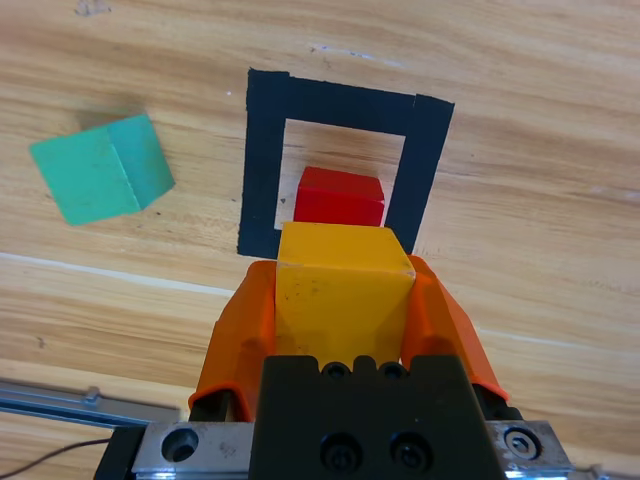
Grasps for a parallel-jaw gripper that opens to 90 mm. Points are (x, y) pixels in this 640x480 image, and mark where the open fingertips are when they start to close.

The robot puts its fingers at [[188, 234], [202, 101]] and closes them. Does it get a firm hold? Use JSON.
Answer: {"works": false, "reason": "slips"}

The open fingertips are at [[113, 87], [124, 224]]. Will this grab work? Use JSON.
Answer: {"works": true}

